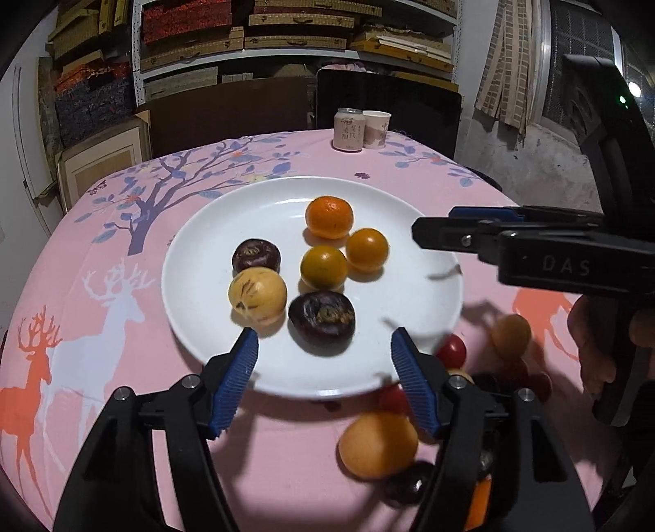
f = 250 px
<question>With one ping from a sonar on the camera, would it pick up the echo off the small orange @ (328, 215) before the one off the large orange-yellow fruit @ (378, 446)?</question>
<answer>No.</answer>
<question>In pixel coordinates where y counts downward from the top row, which of the large orange-yellow fruit @ (378, 446) or the small orange @ (328, 215) has the larger y value?</question>
<answer>The large orange-yellow fruit.</answer>
